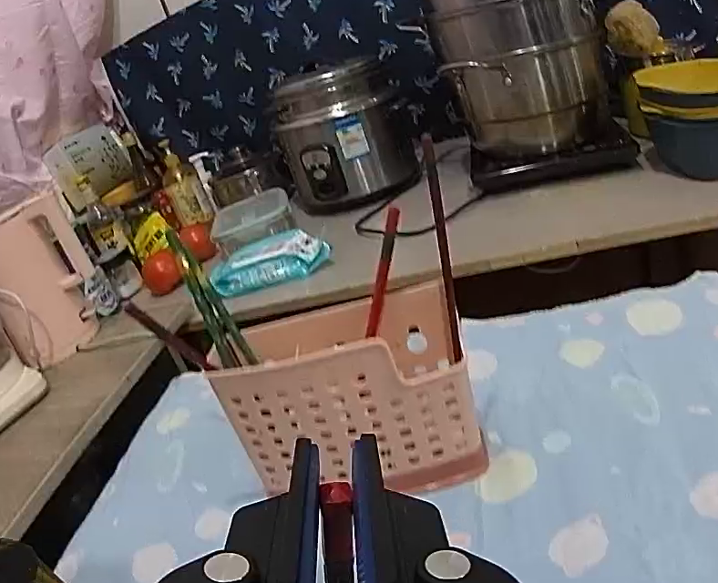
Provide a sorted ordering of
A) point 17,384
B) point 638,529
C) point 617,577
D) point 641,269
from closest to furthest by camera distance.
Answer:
point 617,577 < point 638,529 < point 17,384 < point 641,269

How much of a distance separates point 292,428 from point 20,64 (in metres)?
1.093

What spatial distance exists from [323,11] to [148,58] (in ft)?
1.506

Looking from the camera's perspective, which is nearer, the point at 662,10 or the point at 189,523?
the point at 189,523

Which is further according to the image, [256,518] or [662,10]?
[662,10]

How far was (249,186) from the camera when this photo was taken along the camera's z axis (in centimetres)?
120.9

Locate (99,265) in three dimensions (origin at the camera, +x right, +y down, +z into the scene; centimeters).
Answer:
(-49.2, -5.3, 99.6)

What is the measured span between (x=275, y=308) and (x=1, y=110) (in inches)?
30.55

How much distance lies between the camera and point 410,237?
841 mm

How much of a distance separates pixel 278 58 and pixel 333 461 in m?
1.039

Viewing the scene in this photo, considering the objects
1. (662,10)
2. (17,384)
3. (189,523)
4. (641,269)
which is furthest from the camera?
(662,10)

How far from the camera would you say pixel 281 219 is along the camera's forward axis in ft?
3.170

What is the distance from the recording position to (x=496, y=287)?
81.3 centimetres

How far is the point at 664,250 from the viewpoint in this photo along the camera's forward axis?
0.759m

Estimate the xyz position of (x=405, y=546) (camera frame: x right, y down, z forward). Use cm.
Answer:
(0.8, 4.1, 8.6)

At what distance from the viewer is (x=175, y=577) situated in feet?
0.232

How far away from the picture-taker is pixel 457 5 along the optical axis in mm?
779

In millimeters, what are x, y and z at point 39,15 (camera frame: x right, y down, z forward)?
(-700, -627, 1002)

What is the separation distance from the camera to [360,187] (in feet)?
3.306

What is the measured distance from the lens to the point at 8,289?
72.8cm

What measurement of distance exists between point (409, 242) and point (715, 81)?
59.4 centimetres

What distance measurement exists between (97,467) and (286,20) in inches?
39.12

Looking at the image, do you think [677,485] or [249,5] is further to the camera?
[249,5]
